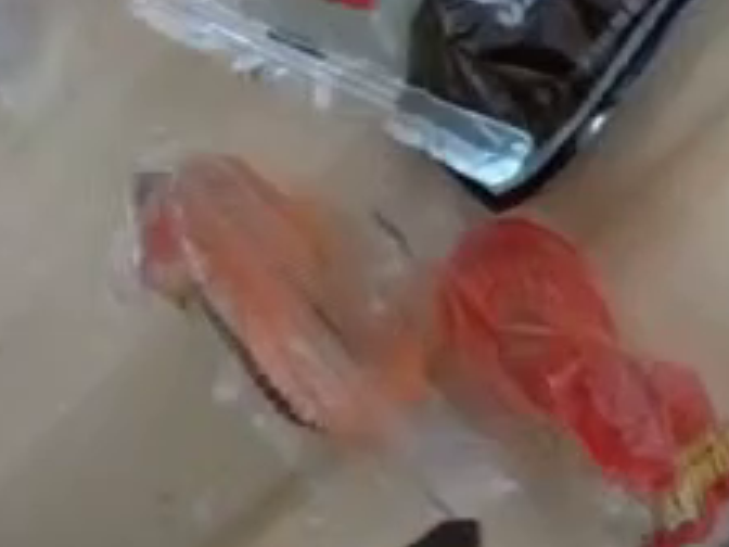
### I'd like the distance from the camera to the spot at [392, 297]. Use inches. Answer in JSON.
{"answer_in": 6.2}

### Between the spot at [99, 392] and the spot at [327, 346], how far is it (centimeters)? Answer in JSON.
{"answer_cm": 3.7}

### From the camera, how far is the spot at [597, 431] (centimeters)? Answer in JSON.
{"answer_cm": 14.7}

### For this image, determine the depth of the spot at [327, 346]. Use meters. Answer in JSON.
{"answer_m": 0.161}

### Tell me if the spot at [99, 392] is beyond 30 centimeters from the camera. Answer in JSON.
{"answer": false}

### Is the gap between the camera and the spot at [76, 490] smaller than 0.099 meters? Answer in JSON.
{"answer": false}

